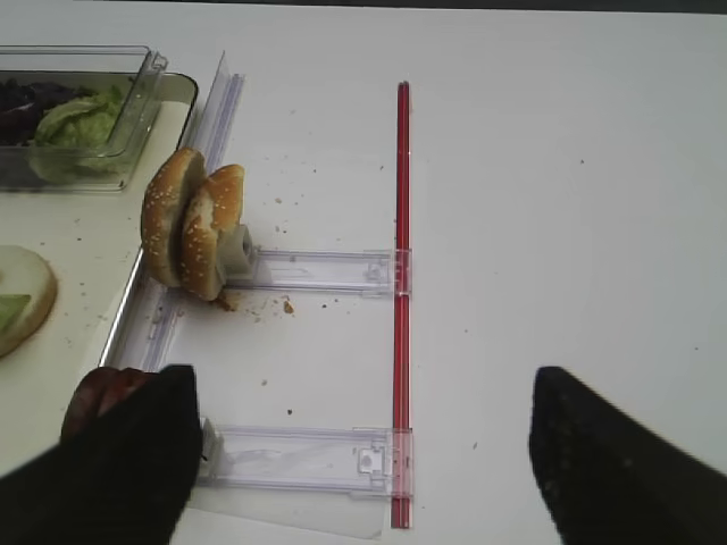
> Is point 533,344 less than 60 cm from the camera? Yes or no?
Yes
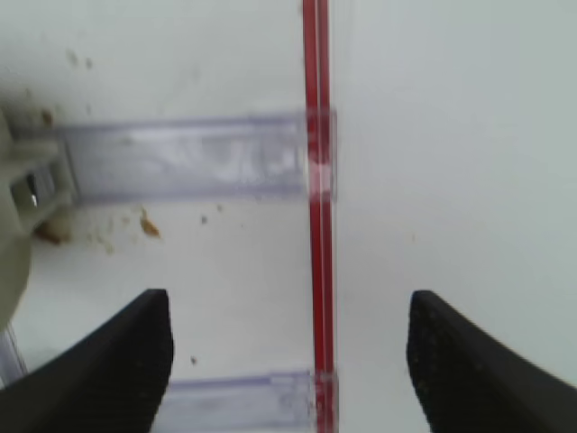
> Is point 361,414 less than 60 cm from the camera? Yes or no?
Yes
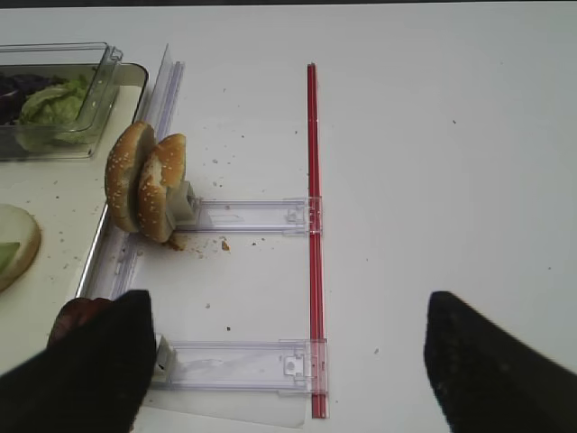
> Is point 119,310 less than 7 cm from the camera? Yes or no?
No
